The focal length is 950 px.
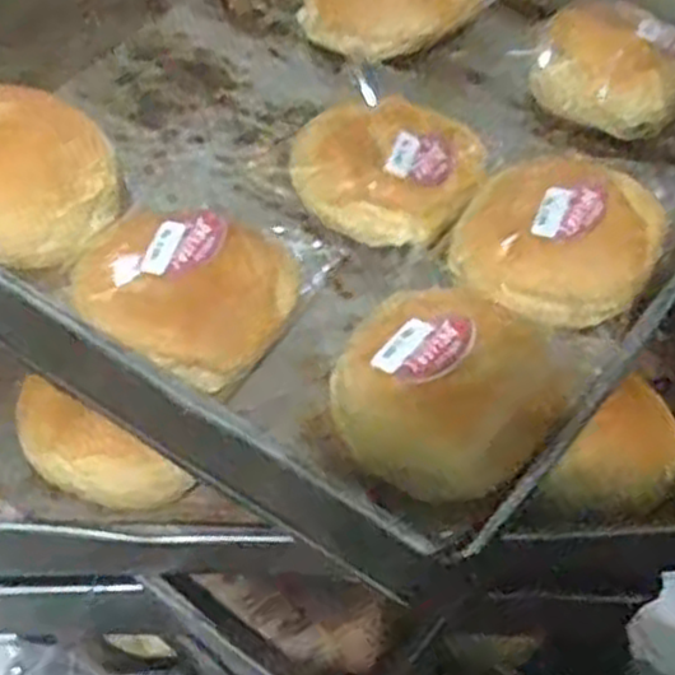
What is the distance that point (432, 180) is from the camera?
47.7cm

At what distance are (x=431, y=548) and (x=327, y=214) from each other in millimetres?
204

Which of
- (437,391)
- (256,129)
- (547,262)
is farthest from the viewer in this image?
(256,129)

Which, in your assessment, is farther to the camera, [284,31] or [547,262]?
[284,31]

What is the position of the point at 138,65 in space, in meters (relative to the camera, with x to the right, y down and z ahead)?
(-0.119, -0.159, 0.580)

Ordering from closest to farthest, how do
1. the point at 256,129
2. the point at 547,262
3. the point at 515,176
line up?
1. the point at 547,262
2. the point at 515,176
3. the point at 256,129

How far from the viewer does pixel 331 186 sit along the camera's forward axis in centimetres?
47.1

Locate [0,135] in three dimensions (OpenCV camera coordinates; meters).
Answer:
(-0.164, -0.097, 0.469)

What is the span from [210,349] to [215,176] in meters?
0.150

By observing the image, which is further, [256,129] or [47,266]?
[256,129]

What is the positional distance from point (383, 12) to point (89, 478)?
0.310 metres

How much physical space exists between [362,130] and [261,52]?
15.5 cm

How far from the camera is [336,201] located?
47.2 cm

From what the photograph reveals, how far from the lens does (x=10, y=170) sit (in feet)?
1.526

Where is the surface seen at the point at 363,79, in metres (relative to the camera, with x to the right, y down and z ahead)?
(0.013, -0.136, 0.533)

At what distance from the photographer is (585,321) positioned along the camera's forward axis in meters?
0.445

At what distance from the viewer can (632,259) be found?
1.475 feet

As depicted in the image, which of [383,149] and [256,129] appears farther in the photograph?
[256,129]

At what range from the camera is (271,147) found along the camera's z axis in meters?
0.548

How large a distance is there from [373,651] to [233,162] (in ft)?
0.904

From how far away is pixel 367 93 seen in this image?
1.752ft

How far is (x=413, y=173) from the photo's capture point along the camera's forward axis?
18.62 inches

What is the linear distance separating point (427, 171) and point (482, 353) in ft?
0.400
